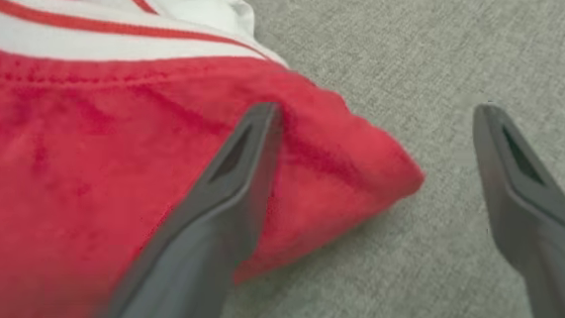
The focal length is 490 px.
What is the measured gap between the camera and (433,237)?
121 millimetres

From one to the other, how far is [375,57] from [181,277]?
10.6cm

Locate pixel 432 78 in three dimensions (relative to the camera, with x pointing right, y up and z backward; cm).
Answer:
(4.8, 2.5, -14.8)

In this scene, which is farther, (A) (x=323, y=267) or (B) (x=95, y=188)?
(A) (x=323, y=267)

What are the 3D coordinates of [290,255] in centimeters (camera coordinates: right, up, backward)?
(0.2, -2.1, -11.0)

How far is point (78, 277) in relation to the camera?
3.68 inches

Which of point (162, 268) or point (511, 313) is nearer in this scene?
point (162, 268)

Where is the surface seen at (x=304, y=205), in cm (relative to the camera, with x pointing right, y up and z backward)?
(0.5, -1.0, -10.5)

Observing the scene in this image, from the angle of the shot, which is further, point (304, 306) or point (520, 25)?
point (520, 25)

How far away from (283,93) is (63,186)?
0.045m

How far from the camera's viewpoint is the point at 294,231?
105mm

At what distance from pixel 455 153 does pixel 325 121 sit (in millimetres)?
49

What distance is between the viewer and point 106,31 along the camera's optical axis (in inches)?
4.29

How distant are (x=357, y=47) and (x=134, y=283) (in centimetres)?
11.2

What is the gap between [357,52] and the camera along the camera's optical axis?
157mm

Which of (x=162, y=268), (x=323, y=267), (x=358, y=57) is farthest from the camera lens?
(x=358, y=57)

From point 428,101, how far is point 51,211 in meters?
0.102

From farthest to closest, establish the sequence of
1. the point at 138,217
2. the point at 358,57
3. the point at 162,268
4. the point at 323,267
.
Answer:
the point at 358,57, the point at 323,267, the point at 138,217, the point at 162,268

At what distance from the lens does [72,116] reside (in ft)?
0.327

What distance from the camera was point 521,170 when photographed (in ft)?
0.283

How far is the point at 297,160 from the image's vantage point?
0.350 ft

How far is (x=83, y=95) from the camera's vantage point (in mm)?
101

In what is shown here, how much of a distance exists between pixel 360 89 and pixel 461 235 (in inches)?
2.11
